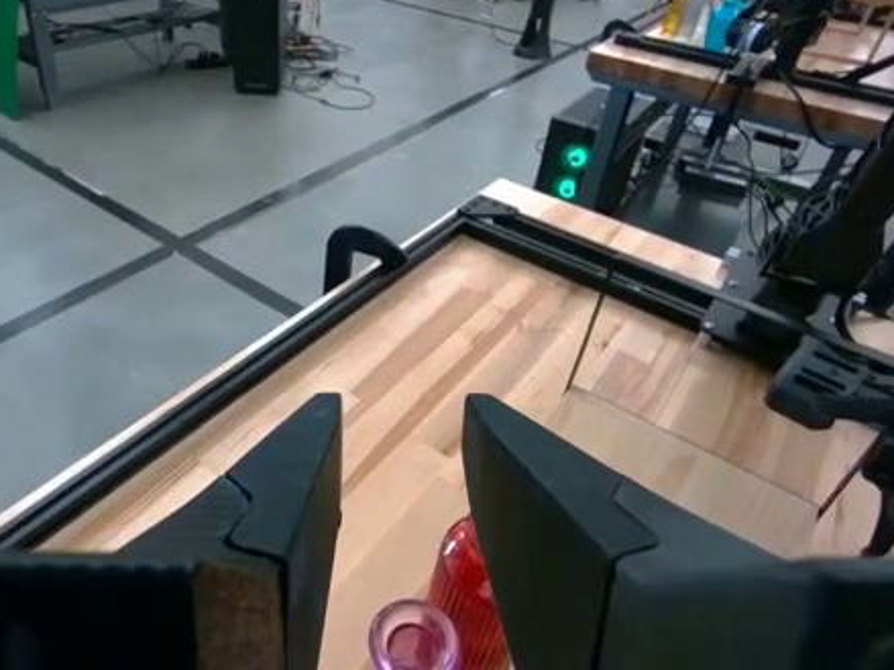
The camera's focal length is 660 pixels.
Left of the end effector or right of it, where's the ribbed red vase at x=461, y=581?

right

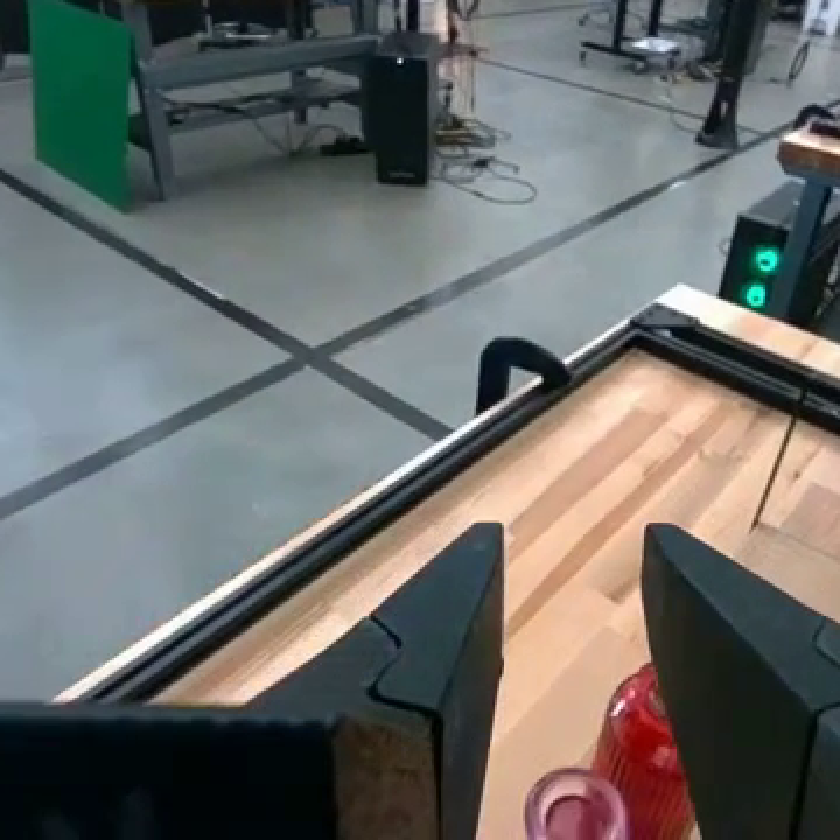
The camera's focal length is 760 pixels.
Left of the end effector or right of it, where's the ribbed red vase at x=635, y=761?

right

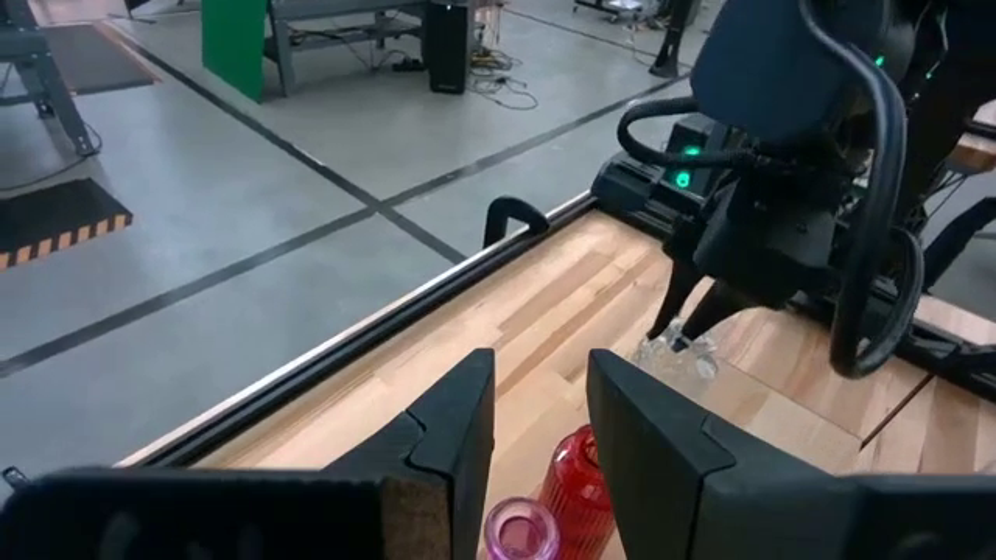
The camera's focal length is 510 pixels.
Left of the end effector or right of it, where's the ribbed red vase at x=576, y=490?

right

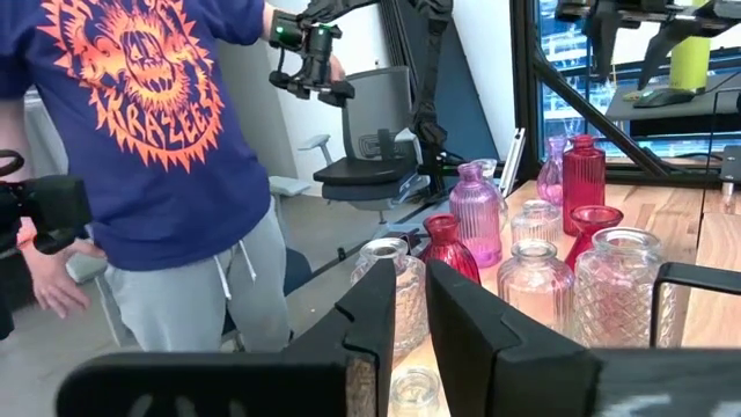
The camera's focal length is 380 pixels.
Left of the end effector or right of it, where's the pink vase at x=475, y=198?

right

